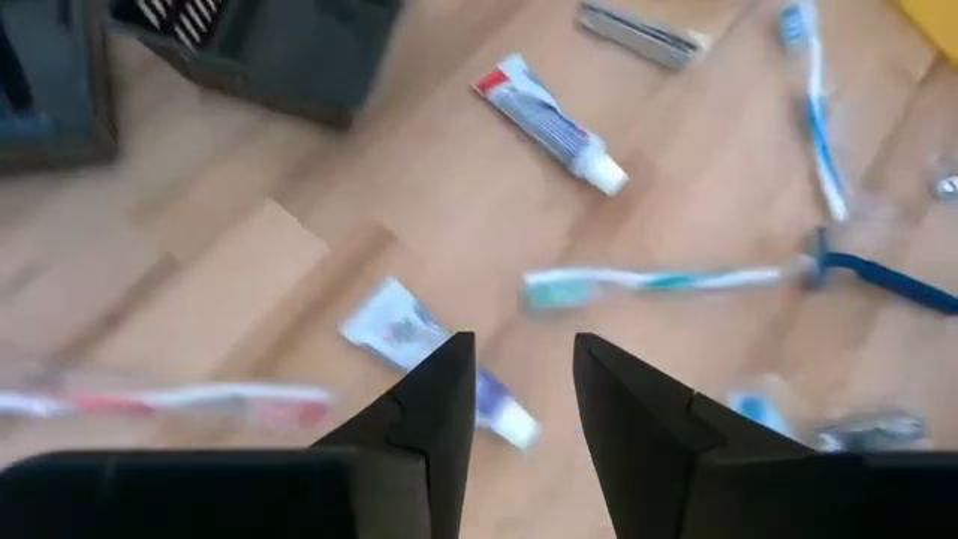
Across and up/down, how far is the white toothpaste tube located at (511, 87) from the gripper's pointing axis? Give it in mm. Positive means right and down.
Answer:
5, -61
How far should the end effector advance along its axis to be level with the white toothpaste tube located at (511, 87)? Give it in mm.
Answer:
204
